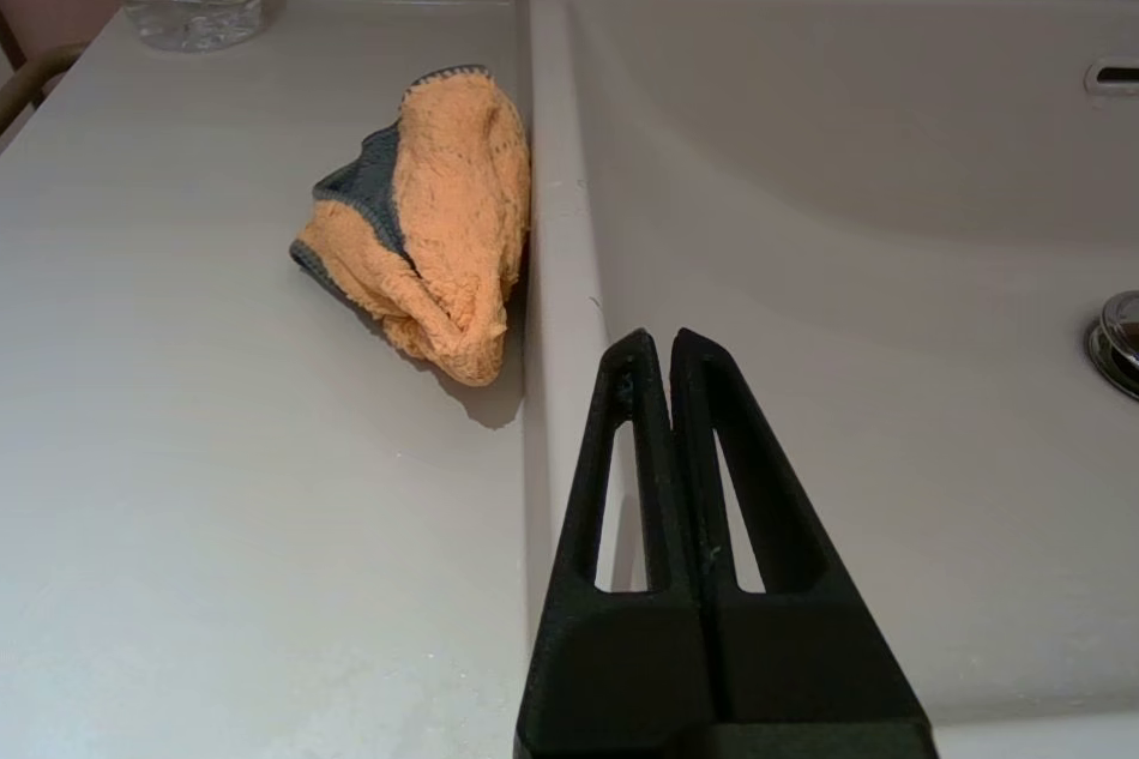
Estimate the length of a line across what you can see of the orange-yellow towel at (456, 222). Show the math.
Real size ≈ 7.2 cm
Edge pixels: (373, 320), (526, 142)
Size in the image = sqrt((526 - 373)^2 + (320 - 142)^2) = 235 px
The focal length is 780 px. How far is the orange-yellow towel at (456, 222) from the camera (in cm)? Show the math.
Distance from the camera = focal length * real size / size in the image = 780 * 7.2 / 235 = 23.9 cm
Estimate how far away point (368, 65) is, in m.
0.404
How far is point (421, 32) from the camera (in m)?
0.433
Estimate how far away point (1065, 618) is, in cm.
23.6
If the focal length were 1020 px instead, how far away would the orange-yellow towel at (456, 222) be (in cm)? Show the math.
Distance from the camera = focal length * real size / size in the image = 1020 * 7.2 / 235 = 31.3 cm
